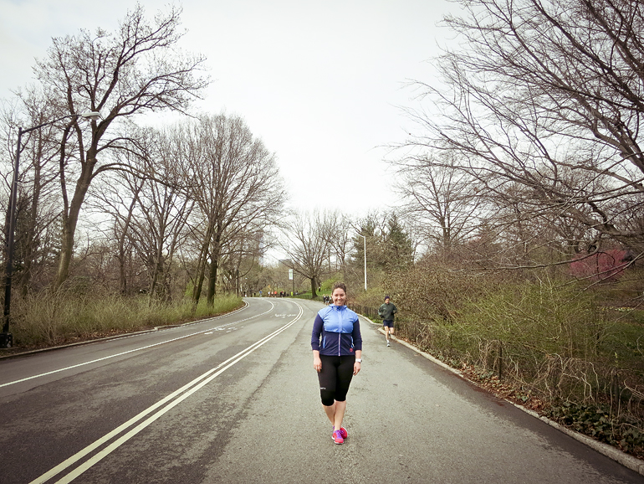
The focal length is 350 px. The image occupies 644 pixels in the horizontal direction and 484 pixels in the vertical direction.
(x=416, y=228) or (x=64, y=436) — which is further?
(x=416, y=228)

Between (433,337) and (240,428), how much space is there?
26.4ft

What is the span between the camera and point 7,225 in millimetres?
16969

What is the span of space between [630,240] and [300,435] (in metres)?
5.01

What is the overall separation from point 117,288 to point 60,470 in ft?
88.2

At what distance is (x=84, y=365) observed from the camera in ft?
28.3

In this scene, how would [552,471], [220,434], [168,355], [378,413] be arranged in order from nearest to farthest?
[552,471] → [220,434] → [378,413] → [168,355]

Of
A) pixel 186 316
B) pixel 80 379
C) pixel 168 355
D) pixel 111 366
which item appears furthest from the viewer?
pixel 186 316

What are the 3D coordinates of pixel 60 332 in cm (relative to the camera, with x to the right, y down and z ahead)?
(-961, 331, 1288)

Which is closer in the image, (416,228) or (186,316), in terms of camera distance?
(416,228)

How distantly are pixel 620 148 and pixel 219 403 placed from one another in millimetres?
6814

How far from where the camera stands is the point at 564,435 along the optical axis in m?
4.53

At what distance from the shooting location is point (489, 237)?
5.41m

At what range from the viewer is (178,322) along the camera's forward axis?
2328cm

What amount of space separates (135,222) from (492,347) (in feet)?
89.2

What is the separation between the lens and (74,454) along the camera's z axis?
3684mm

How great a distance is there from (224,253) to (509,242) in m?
28.7

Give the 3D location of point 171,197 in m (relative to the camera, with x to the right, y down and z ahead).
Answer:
(-11.88, -3.54, 27.73)

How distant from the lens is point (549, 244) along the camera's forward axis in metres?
5.22

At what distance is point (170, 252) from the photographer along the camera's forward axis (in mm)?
28234

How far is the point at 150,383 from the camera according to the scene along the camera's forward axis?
6762 millimetres

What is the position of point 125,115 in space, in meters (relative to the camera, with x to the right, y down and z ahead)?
(-9.57, -6.11, 17.02)

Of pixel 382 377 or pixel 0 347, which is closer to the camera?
pixel 382 377
